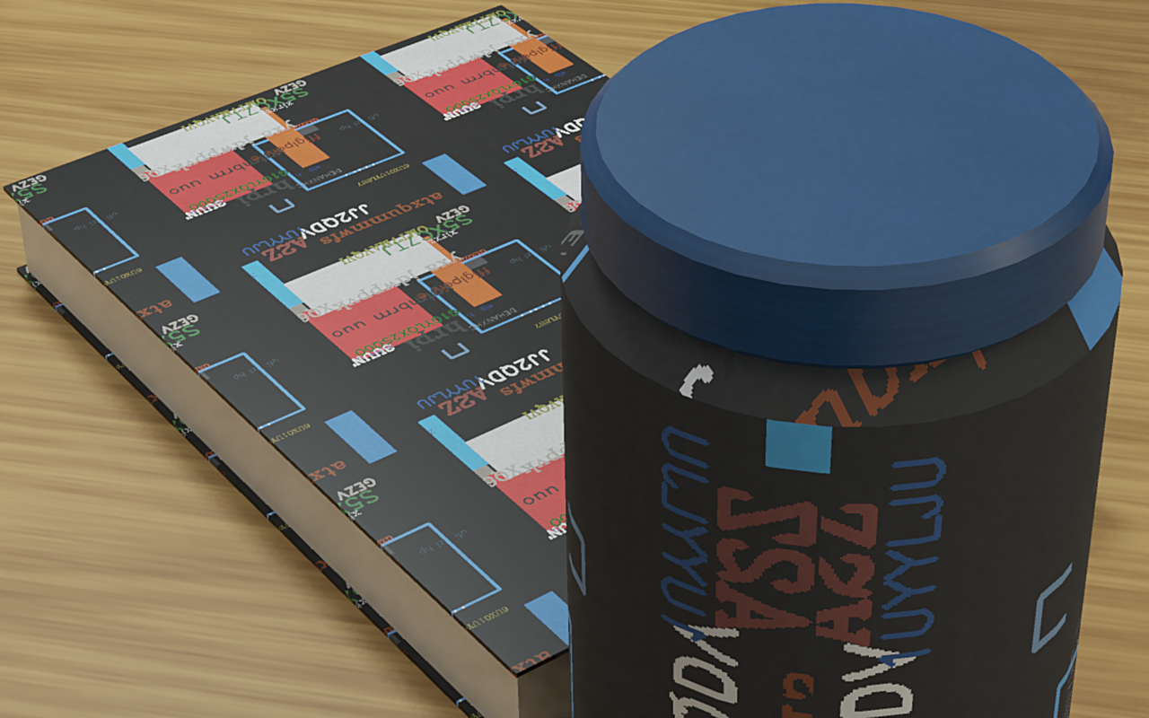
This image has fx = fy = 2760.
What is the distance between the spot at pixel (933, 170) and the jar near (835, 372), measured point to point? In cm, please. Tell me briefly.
Best guess: 2.9cm.
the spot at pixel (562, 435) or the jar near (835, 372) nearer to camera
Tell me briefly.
The jar near (835, 372) sits closer.
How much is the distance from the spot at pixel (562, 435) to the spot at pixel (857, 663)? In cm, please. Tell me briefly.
That's roughly 12.4cm.
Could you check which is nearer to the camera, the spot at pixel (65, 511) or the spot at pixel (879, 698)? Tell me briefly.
The spot at pixel (879, 698), it seems.
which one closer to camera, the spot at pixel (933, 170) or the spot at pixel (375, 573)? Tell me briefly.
Should be the spot at pixel (933, 170).
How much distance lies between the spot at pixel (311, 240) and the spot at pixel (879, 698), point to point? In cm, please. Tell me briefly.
Around 19.5cm.
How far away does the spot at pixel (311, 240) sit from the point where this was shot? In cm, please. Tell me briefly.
About 51.8cm.
